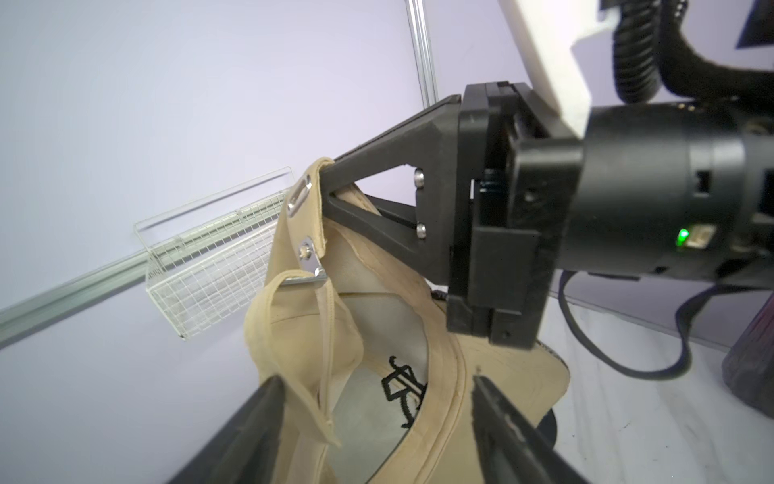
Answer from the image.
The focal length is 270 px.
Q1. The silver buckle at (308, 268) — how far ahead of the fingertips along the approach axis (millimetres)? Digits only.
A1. 36

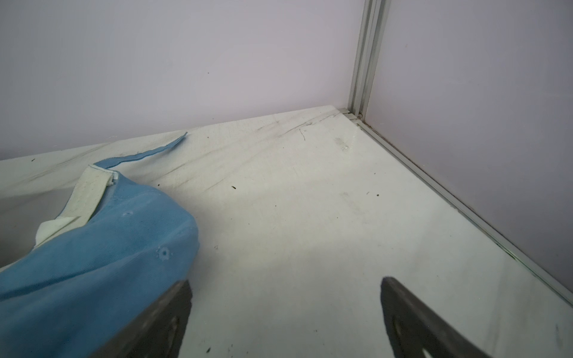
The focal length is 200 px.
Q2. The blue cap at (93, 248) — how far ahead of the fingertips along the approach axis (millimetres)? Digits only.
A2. 40

